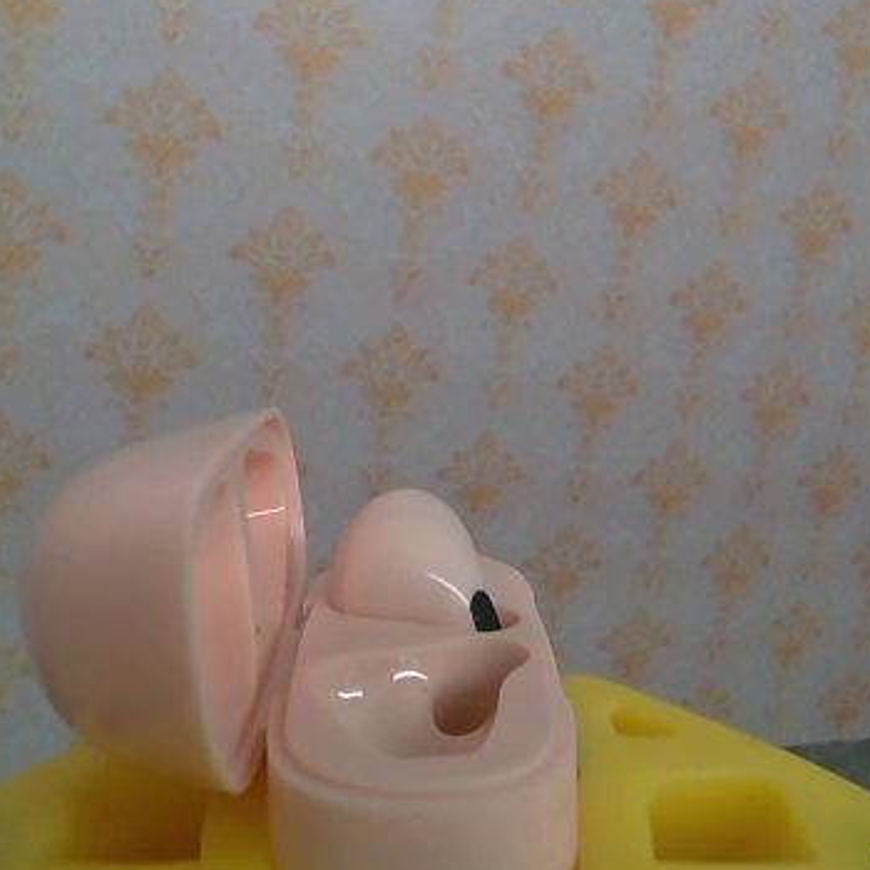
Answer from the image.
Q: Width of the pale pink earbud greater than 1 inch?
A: Nope
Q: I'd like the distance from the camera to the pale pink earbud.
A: From where the picture was taken, the pale pink earbud is about 3.1 inches away.
